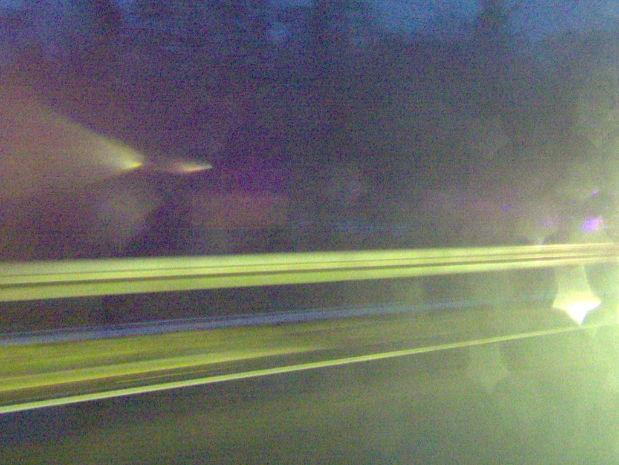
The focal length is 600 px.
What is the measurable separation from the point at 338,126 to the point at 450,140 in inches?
323

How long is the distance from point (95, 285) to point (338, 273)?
2.29 metres

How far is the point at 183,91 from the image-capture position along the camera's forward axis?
39352 mm

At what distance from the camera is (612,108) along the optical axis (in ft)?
119

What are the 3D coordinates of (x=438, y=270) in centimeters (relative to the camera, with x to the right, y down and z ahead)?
(151, 43, 682)

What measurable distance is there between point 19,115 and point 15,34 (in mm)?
5425

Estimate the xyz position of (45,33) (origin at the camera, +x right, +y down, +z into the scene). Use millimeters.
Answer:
(-18210, -13445, 44200)

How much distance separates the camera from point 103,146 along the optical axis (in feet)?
135

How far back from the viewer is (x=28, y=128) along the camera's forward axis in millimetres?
43717

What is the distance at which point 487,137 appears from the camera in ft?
132

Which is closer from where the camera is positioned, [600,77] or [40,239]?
[600,77]

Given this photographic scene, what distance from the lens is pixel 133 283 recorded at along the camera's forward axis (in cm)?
559

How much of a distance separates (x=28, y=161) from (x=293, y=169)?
19241mm

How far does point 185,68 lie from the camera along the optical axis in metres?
34.4

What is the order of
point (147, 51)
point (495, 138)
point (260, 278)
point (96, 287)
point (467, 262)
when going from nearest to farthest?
point (96, 287) < point (260, 278) < point (467, 262) < point (147, 51) < point (495, 138)

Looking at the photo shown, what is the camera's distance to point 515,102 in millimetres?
37815

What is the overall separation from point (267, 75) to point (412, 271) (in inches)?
1221

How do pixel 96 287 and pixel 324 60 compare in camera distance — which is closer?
pixel 96 287

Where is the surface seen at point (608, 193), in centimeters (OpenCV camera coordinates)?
(1834, -224, 3427)

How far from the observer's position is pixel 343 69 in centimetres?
4322

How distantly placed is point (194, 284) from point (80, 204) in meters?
42.8

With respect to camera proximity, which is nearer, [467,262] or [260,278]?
[260,278]

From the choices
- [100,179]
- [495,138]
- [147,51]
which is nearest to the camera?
[147,51]
